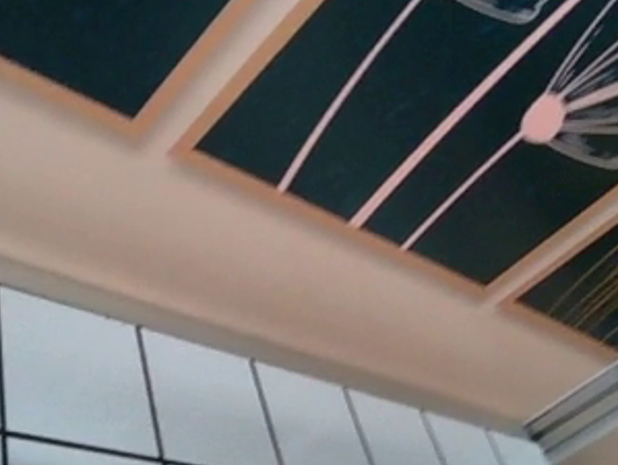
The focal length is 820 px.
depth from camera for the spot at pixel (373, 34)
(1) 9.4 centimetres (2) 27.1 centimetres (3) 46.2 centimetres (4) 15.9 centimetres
(3) 46.2 centimetres
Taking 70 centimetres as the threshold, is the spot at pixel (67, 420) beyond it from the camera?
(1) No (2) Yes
(1) No
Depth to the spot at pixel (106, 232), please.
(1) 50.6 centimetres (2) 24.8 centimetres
(1) 50.6 centimetres
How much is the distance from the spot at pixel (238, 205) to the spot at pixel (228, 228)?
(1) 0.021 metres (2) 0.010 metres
(1) 0.021 metres
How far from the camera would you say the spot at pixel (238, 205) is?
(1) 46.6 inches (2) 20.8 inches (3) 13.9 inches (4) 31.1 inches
(2) 20.8 inches
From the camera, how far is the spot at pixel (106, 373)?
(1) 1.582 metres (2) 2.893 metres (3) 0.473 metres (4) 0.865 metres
(3) 0.473 metres
